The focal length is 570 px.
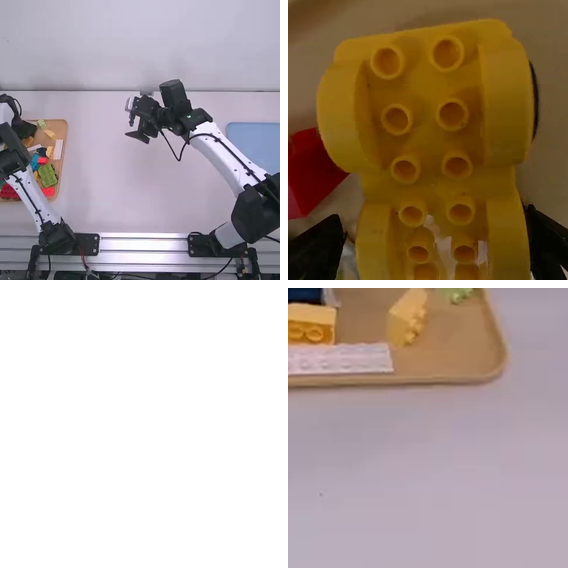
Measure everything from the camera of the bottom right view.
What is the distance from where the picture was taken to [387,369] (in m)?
0.485

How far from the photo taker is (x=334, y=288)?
0.544 m

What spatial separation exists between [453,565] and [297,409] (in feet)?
0.574

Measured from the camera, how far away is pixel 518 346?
0.546 m

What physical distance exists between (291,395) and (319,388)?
0.91 inches

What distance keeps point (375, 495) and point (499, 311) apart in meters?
0.248

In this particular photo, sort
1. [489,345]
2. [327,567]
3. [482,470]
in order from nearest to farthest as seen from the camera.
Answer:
1. [327,567]
2. [482,470]
3. [489,345]

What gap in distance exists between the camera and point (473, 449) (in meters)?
0.462

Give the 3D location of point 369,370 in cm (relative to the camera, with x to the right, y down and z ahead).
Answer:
(-4.8, -4.6, 47.9)

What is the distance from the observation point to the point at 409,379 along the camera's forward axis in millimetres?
487

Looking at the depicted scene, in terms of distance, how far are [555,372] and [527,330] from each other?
5.6 cm

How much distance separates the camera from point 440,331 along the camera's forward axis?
0.534m

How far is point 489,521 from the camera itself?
42.3cm

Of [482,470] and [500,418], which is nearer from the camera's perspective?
[482,470]

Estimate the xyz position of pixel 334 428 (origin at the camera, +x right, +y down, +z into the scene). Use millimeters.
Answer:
(-72, 1, 451)

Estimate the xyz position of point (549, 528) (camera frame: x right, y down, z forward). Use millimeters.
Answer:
(94, 77, 428)

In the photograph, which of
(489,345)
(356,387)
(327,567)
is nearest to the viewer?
(327,567)

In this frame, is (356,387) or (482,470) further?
(356,387)

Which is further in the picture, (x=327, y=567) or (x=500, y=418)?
(x=500, y=418)

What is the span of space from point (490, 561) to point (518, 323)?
260 mm

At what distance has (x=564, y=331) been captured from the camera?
1.873 feet

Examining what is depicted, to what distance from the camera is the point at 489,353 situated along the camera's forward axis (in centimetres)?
52.9

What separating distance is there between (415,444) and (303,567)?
0.134 metres
